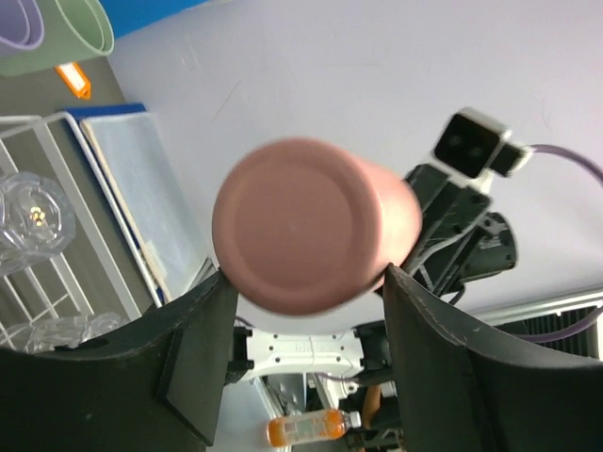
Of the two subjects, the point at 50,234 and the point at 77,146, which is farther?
the point at 77,146

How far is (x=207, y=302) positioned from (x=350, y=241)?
4.7cm

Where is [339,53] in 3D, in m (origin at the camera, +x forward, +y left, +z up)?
(0.666, -0.061, 0.315)

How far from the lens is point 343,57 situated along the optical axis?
0.668 meters

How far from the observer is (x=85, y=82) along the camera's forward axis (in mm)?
564

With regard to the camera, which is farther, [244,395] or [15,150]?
[244,395]

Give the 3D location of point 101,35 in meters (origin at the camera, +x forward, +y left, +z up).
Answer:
(0.436, 0.246, 0.229)

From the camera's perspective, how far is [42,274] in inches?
15.35

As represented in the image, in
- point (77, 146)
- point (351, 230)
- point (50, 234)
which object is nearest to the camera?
point (351, 230)

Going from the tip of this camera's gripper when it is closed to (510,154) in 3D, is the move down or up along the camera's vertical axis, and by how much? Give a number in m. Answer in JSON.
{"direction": "up", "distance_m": 0.071}

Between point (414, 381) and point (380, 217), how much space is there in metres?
0.047

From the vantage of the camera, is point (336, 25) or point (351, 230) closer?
point (351, 230)

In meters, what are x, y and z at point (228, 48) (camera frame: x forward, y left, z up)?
(0.675, 0.144, 0.329)

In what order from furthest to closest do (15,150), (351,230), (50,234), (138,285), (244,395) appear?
(244,395)
(138,285)
(15,150)
(50,234)
(351,230)

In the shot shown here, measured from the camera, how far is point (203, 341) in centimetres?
10.4

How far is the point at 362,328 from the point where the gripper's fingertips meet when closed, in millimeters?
500

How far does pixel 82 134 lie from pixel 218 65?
288mm

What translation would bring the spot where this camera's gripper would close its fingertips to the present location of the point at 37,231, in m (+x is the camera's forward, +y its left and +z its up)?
(0.124, 0.203, 0.016)

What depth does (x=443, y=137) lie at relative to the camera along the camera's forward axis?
28.1cm

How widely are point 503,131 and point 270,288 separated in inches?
8.85

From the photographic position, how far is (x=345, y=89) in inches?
27.09

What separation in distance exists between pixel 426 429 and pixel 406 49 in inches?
27.19

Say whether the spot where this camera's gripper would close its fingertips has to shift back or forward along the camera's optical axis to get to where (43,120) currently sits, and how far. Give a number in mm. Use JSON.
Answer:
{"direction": "forward", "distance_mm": 177}

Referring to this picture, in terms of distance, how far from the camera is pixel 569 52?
2.089 feet

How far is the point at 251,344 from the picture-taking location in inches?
20.67

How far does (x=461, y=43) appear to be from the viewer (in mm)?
645

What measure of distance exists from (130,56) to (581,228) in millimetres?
956
